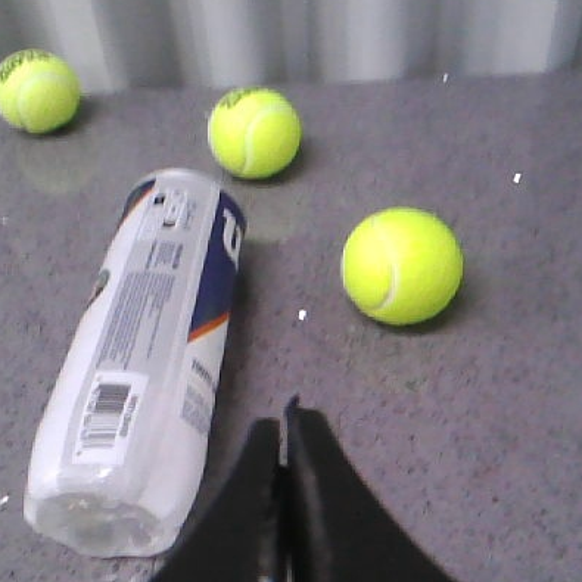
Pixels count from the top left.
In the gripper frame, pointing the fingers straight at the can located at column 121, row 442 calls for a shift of 6.5 centimetres left and 9.4 centimetres down.
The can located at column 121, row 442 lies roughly 18.6 centimetres from the fingertips.
